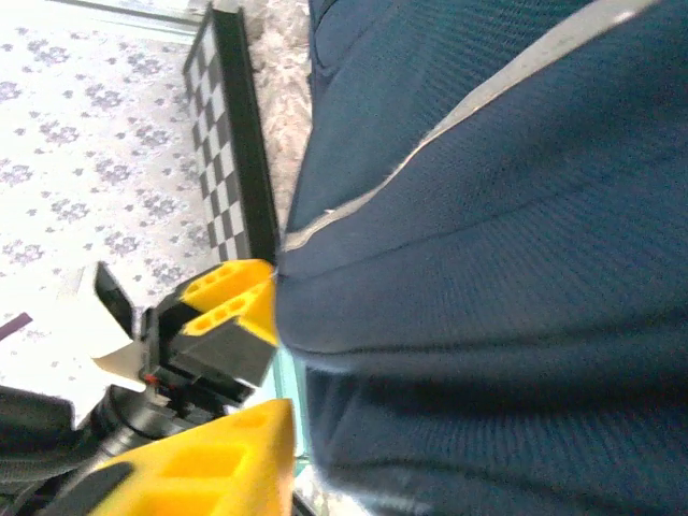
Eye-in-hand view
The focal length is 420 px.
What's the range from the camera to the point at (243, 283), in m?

About 0.297 meters

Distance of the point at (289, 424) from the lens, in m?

About 0.096 meters

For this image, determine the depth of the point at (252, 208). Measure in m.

About 0.528 meters

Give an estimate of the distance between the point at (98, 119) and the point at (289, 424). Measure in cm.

About 71.0 centimeters

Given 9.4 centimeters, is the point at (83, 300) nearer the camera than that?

No

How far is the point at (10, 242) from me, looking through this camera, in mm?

About 590 millimeters

